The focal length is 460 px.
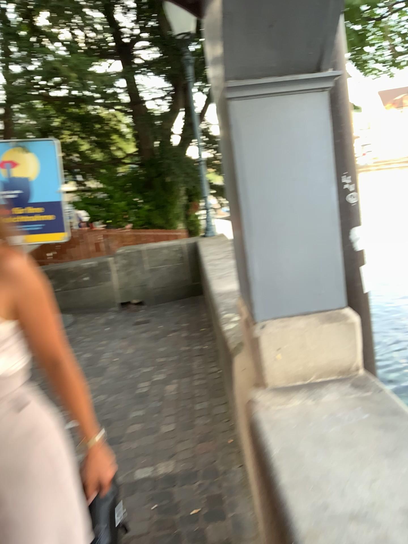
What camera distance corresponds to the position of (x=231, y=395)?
2146 mm

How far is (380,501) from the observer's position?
94 cm

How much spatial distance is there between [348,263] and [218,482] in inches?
47.3

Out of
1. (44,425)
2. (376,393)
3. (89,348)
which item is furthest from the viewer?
(89,348)

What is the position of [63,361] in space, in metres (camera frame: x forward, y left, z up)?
(1.04, 0.32, -0.21)

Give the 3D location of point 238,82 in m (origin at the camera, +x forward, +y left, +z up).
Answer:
(1.33, -0.10, 0.55)

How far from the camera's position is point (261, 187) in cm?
141

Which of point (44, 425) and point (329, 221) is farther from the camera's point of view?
point (329, 221)

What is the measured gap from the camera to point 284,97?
136cm

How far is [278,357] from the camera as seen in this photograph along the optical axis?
4.90 ft

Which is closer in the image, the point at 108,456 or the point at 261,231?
the point at 108,456

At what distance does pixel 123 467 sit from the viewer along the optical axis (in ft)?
7.85

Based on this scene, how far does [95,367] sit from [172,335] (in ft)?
2.84

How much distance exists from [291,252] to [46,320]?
788 mm

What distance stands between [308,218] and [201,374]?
2.24 metres

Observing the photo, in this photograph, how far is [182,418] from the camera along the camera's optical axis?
9.18 feet

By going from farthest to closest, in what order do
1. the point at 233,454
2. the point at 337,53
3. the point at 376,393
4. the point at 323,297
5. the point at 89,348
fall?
the point at 89,348
the point at 233,454
the point at 323,297
the point at 376,393
the point at 337,53

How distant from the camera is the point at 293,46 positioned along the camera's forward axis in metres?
1.27

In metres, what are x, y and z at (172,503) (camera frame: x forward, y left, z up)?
(2.05, 0.15, -1.05)

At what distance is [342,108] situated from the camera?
1.59 m

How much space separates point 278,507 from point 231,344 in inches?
42.8

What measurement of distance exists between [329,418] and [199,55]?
1402 mm

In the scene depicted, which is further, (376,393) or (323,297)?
(323,297)
